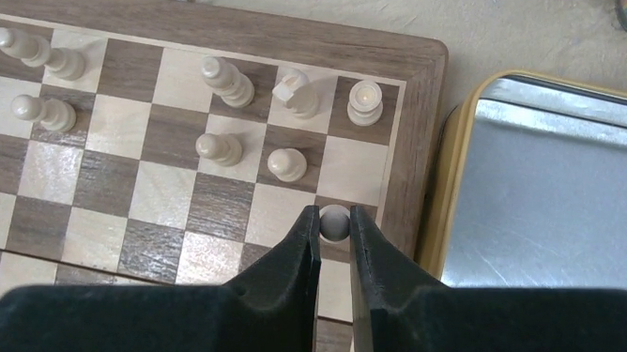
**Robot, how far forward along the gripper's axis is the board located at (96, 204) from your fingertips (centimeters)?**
That'd be 3.5 cm.

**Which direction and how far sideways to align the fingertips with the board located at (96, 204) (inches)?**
Looks like 4.8 in left.

